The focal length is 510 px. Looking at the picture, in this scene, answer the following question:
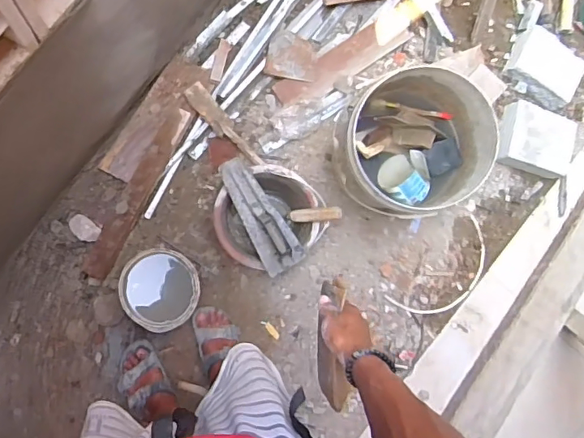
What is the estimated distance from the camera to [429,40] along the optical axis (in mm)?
1426

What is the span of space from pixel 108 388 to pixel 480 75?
1.243 m

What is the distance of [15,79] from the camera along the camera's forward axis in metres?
0.688

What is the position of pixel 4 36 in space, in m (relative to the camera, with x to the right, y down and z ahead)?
(-0.390, -0.247, 0.646)

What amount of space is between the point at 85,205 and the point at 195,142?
1.064ft

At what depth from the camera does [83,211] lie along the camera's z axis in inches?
48.65

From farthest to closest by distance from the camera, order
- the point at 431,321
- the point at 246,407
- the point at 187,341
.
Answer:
1. the point at 431,321
2. the point at 187,341
3. the point at 246,407

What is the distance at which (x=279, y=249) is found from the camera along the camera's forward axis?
1.138 metres

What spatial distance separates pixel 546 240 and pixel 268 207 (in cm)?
79.1

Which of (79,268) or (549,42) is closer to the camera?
(79,268)

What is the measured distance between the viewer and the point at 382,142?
118.8 cm

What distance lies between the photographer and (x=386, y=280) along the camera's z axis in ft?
4.532

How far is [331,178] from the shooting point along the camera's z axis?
4.472 feet

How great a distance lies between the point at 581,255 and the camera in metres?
1.412

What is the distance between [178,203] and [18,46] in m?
0.667

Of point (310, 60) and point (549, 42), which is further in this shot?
point (549, 42)

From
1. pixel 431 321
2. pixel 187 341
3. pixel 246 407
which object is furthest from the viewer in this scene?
pixel 431 321

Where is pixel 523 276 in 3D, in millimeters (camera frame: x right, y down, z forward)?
(607, 153, 1430)

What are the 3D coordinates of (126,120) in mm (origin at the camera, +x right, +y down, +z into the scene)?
(-423, -250, 1242)

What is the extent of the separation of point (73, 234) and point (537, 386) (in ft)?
4.059

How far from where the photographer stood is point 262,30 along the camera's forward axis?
1.343m

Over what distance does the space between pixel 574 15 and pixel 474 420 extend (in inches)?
45.21

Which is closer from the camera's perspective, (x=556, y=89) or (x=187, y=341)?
(x=187, y=341)
